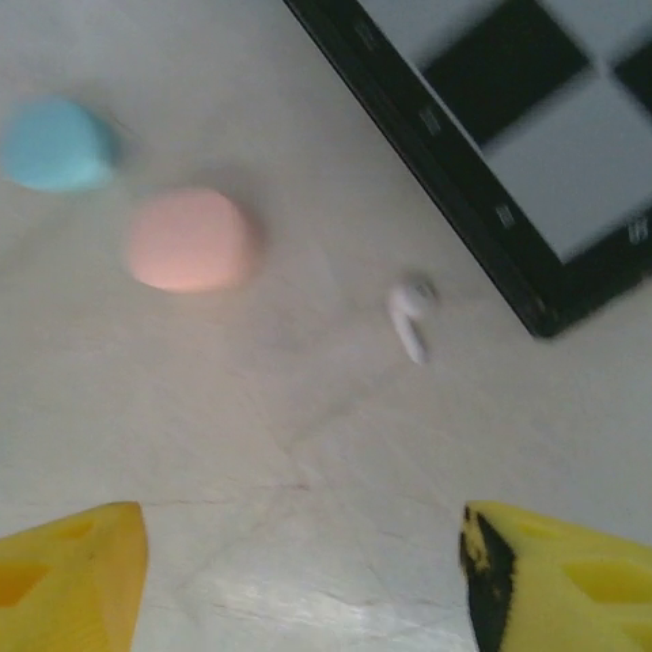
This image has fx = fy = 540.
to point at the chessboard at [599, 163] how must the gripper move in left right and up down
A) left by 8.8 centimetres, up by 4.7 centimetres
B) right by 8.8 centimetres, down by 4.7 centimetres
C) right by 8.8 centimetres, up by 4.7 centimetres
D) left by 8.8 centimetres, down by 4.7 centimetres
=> C)
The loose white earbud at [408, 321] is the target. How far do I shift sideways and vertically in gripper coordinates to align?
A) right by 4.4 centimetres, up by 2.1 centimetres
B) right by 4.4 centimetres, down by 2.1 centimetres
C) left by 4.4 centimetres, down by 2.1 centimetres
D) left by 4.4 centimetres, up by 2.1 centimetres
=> B)
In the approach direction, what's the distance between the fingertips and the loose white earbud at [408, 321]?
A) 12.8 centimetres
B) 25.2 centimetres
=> A)
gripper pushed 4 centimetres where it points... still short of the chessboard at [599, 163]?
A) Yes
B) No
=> A)
